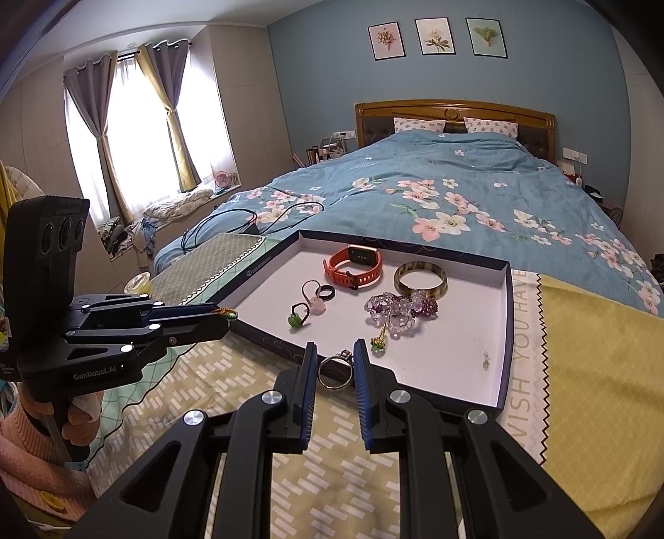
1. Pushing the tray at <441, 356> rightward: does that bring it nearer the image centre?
no
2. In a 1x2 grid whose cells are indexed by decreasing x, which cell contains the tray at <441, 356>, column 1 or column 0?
column 0
